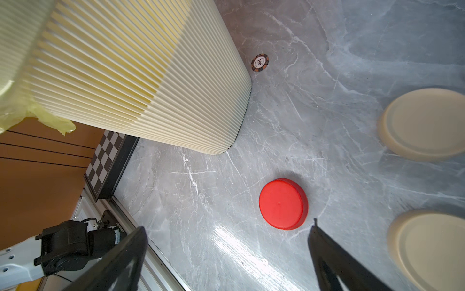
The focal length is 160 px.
**Question:** the depth at the red lid at (283,202)?
**Answer:** 23.7cm

**Question:** How wide does the red lid at (283,202) measure?
**Answer:** 6.9cm

